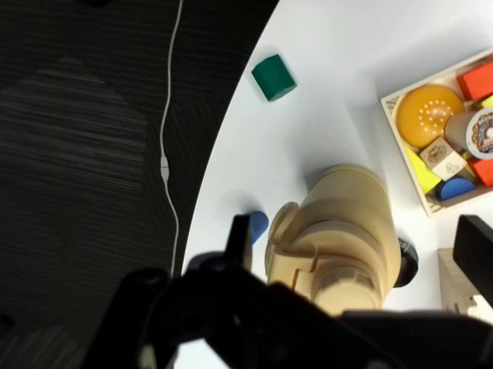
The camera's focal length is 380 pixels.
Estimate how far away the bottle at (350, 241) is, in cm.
26.6
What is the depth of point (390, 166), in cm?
45.7
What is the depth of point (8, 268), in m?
1.775
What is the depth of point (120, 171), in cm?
153.8
